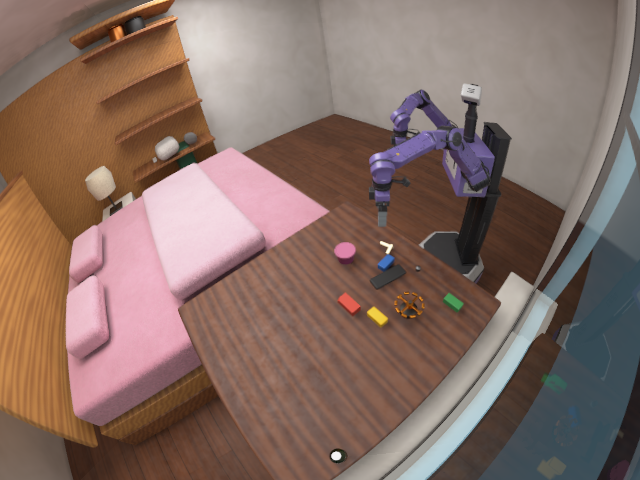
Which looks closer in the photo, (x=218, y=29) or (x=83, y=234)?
(x=83, y=234)

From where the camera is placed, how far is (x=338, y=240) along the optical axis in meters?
1.359

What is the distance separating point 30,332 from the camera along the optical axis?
95.3cm

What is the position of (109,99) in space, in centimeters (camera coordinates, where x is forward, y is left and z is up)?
(215.7, 233.2, 155.6)

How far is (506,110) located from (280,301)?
2.924 metres

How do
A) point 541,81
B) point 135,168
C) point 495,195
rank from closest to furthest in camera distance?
point 495,195, point 541,81, point 135,168

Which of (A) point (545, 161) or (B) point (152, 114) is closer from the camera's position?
(A) point (545, 161)

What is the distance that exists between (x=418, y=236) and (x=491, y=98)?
1.809 m

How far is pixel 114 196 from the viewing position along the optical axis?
2.749 metres

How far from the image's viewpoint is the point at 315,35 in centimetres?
356.1

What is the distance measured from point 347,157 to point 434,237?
1.873 meters

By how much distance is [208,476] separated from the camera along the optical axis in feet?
3.692

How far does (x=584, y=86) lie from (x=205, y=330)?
11.147 feet

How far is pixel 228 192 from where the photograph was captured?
2087mm

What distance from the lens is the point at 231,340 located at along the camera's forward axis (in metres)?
1.039

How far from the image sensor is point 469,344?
2.883ft

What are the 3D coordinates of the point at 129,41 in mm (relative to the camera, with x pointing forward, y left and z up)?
(1909, 2035, 2120)

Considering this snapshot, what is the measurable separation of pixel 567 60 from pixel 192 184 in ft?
11.546

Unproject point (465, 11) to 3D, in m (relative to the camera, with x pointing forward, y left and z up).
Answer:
(1.883, -1.507, 2.366)

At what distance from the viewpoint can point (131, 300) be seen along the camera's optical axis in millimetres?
1419

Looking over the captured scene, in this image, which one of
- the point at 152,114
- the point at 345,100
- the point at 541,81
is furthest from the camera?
the point at 345,100

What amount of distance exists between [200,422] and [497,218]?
2967 mm

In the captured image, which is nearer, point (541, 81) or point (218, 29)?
point (541, 81)
